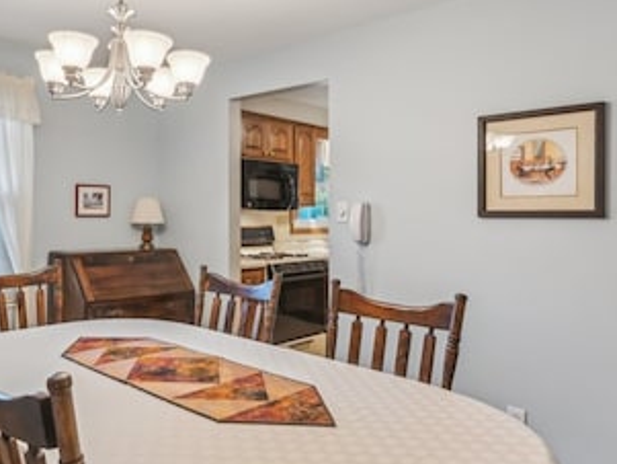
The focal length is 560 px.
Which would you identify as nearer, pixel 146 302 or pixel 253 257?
pixel 146 302

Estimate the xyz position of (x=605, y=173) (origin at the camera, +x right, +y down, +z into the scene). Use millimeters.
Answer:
(1142, -240, 2610)

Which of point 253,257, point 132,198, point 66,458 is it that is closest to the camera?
point 66,458

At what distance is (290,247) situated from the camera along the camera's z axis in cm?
581

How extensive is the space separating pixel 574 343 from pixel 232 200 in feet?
6.94

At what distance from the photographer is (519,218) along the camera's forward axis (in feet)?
9.19

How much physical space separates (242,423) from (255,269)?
319 cm

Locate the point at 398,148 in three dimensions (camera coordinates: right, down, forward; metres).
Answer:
(0.43, -0.44, 3.14)

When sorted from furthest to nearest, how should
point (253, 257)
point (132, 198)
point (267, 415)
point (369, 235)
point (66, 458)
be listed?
point (253, 257)
point (132, 198)
point (369, 235)
point (267, 415)
point (66, 458)

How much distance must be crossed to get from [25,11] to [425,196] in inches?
89.3

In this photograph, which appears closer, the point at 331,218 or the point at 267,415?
the point at 267,415

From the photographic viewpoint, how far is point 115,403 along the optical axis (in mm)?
1466

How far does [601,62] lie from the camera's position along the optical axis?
261cm

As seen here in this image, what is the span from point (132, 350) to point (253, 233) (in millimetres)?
3205

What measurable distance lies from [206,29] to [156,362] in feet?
6.75

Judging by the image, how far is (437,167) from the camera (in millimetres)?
3031

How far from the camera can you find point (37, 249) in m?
3.45

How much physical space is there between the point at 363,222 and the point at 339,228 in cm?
21

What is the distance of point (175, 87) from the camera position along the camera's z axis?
1.97m

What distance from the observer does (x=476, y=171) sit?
2.91 m

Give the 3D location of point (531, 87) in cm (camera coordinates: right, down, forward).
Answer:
(93, -64, 277)

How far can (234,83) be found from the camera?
12.5 feet

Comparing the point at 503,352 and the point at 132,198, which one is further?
the point at 132,198
